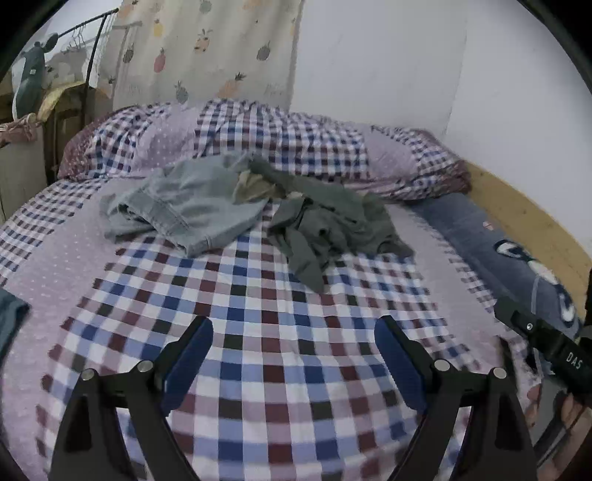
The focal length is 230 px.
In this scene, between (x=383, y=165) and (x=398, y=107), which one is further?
(x=398, y=107)

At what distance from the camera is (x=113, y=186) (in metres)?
0.509

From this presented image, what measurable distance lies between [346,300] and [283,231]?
19.0 cm

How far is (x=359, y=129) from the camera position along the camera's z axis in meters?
0.856

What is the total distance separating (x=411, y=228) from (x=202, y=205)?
2.335 ft

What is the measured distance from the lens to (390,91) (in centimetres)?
97.4

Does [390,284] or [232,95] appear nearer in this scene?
[390,284]

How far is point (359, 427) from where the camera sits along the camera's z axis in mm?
198

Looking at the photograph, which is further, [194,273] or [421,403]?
[194,273]

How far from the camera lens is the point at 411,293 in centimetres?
46.4

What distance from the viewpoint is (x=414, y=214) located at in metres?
0.949

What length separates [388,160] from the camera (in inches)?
31.13

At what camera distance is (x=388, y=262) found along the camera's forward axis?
1.729 ft

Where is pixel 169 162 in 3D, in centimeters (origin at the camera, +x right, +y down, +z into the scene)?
(-41.0, -31.8, 63.8)

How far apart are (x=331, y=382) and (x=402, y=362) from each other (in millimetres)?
202

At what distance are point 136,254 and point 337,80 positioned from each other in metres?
1.232

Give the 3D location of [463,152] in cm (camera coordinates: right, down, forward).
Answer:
(106.9, -65.0, 101.1)

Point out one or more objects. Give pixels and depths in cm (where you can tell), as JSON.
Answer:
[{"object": "light grey-blue garment", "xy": [188, 207], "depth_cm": 42.5}, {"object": "navy cartoon blanket", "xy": [518, 259]}, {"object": "dark grey-green garment", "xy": [325, 225], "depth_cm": 42.1}, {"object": "checked bed", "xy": [259, 296], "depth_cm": 35.2}, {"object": "fruit-print curtain", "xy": [207, 55]}, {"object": "rolled checked quilt", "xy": [281, 137], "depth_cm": 70.3}]
